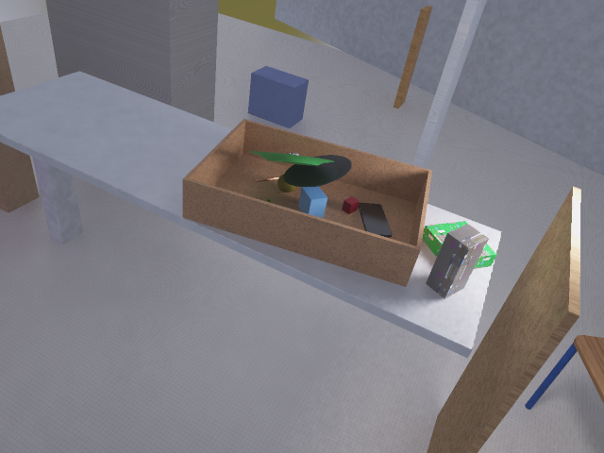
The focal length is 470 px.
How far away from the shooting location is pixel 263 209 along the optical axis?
45.58 inches

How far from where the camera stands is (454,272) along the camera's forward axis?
43.40 inches

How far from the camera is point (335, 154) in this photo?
57.34 inches

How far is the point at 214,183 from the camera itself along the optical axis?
137.7cm

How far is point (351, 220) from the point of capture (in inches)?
53.06

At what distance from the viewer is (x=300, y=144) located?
147.3cm

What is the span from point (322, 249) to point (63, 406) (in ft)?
4.143

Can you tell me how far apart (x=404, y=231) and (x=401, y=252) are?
0.242 metres

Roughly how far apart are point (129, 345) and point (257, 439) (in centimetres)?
67.5

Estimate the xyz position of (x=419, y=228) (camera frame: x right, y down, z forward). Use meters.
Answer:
(0.287, 0.006, 1.160)

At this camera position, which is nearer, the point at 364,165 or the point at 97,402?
the point at 364,165

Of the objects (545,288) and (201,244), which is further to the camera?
(201,244)

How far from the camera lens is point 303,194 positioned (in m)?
1.319

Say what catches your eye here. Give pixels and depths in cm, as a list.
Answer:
- plate [291,159]: 123.8 cm
- phone [375,219]: 135.4 cm
- box [456,260]: 108.9 cm

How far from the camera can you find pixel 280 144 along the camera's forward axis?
149.3cm

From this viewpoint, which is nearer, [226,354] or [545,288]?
[545,288]

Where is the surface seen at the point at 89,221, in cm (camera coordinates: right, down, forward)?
(-116.4, -2.8, 259.8)

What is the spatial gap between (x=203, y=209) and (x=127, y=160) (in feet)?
1.229
